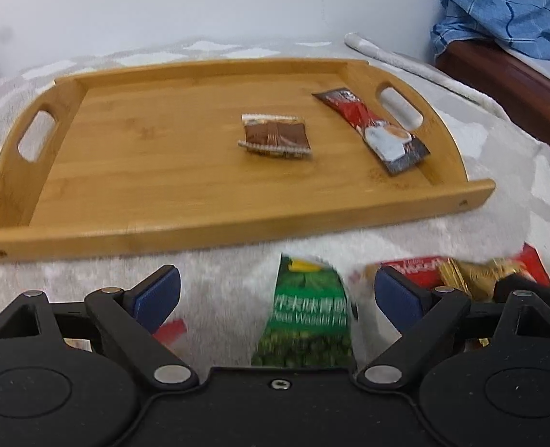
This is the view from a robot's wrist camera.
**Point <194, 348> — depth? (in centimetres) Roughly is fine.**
Approximately 18 cm.

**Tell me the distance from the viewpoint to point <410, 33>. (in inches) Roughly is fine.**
Approximately 26 in.

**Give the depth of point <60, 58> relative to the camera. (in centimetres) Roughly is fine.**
Approximately 52 cm.

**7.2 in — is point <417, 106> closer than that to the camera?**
No.

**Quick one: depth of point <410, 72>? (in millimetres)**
Approximately 493 mm.

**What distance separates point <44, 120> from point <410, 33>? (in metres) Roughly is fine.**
Approximately 0.70 m.

